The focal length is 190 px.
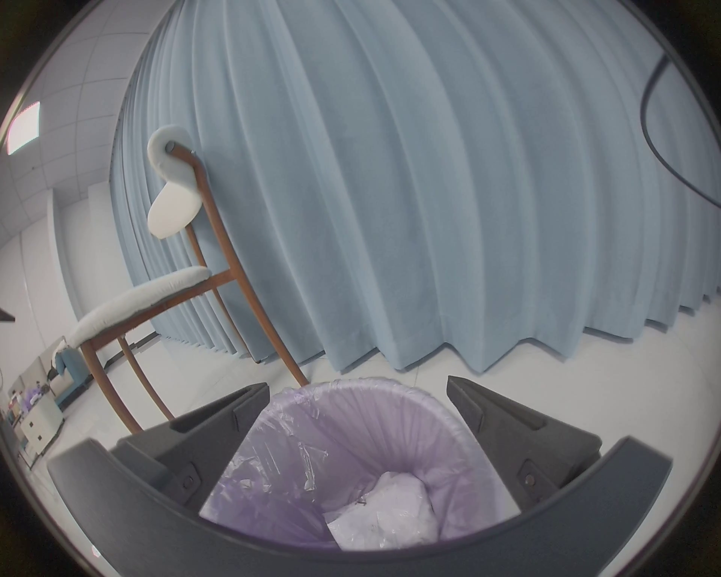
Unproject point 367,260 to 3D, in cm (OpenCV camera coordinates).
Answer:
(1.3, -5.1, 35.8)

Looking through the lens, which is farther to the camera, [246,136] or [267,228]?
[267,228]

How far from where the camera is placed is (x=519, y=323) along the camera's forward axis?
36.6 cm

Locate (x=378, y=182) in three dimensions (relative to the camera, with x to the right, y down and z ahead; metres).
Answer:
(0.032, -0.186, 0.316)

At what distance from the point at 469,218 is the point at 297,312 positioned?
519 mm

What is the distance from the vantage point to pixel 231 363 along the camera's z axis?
2.568 ft

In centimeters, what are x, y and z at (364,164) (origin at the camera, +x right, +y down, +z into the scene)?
(0.7, -21.4, 30.3)

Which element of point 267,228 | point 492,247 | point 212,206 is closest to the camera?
point 492,247

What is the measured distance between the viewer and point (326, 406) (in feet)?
0.602

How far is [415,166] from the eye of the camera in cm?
32.1

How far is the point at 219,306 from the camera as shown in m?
0.676

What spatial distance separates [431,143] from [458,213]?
131 millimetres

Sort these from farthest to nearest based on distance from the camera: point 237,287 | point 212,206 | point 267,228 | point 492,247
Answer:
point 237,287, point 267,228, point 212,206, point 492,247

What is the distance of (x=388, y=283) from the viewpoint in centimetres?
37.0

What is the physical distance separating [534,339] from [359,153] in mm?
601

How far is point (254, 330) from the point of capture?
675 millimetres

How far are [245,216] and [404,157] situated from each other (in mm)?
441

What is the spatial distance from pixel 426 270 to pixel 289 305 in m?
0.409

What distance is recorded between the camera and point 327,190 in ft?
1.284

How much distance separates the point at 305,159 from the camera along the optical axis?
1.255 feet

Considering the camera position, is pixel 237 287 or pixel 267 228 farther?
pixel 237 287

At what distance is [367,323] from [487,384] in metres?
0.328

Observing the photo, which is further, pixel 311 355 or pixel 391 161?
pixel 311 355
